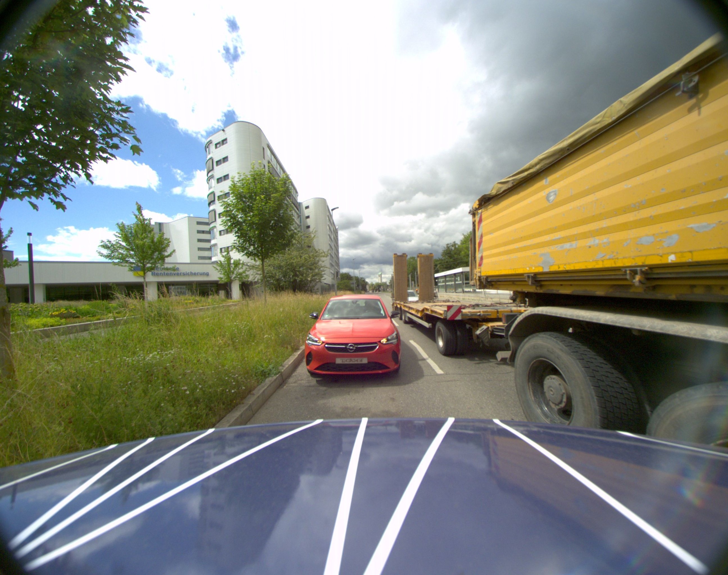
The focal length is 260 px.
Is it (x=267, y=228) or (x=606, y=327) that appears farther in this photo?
(x=267, y=228)

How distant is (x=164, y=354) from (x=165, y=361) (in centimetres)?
38

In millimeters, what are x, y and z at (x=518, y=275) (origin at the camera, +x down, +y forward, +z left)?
(-156, 2592, -1547)

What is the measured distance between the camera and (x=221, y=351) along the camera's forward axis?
5651 millimetres

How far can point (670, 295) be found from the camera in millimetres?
1341

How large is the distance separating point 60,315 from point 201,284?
107 ft

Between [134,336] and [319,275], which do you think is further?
[319,275]

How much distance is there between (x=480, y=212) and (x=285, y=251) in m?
9.94

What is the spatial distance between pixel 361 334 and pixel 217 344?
3432mm

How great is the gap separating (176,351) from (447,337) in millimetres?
5455

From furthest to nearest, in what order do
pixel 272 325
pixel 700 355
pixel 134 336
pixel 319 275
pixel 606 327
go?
pixel 319 275
pixel 272 325
pixel 134 336
pixel 606 327
pixel 700 355

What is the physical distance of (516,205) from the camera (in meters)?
2.57

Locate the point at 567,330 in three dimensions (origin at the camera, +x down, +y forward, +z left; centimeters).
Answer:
(34, 218, -172)

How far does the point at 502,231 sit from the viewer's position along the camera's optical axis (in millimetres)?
2837

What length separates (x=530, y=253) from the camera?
2.37 m

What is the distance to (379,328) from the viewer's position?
4.81 m

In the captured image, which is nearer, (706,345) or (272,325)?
(706,345)

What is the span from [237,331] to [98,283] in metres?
41.1

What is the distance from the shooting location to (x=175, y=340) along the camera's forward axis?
554cm

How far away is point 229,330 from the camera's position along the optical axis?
631 centimetres

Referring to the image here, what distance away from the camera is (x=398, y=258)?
1433 cm

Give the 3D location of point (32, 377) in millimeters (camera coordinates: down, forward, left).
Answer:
(1218, 3586, 4667)

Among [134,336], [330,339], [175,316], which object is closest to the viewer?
[330,339]
